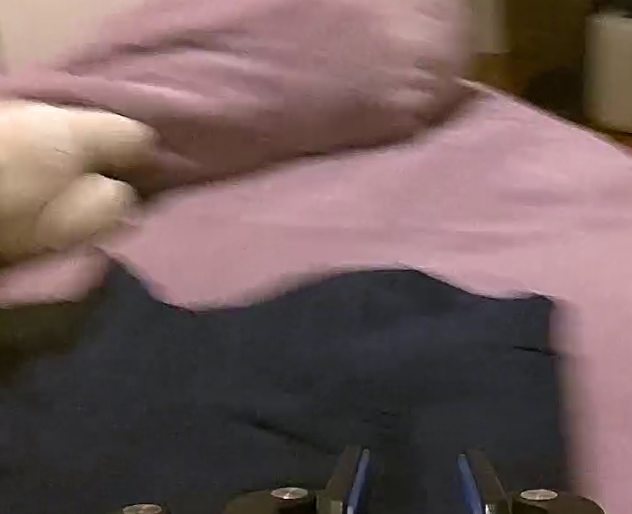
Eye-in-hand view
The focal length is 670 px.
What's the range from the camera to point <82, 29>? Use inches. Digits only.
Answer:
72.3
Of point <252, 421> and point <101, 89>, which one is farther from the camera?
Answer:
point <101, 89>
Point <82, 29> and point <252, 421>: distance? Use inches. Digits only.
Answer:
72.8
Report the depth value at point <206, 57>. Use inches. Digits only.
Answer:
25.8
